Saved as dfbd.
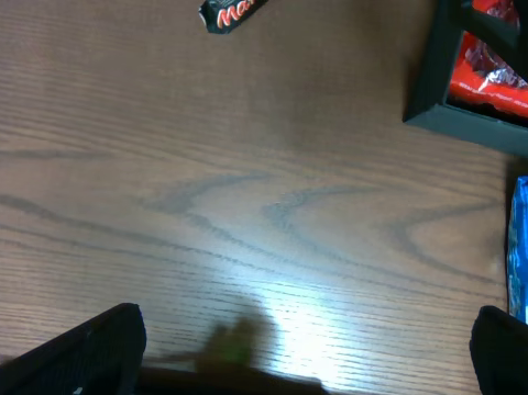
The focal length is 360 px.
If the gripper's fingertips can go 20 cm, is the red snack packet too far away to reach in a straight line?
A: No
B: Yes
B
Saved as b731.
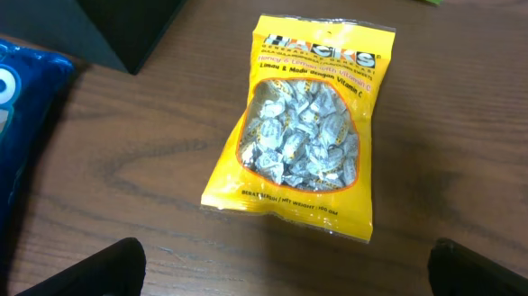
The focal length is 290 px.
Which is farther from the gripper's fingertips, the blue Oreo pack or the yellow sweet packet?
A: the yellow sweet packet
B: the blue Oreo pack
B
